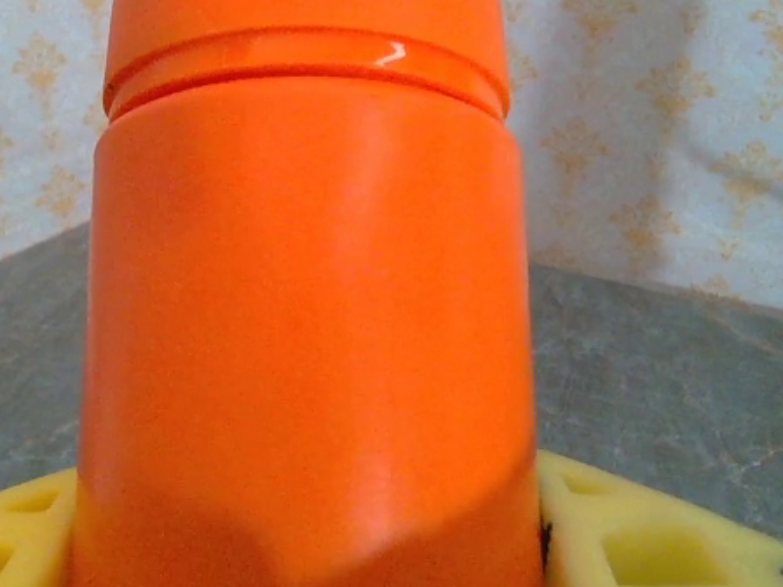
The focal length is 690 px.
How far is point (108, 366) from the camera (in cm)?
6.6
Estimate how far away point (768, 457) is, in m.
0.391
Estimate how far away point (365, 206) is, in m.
0.061
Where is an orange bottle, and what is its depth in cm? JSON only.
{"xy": [307, 464], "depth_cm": 5.8}
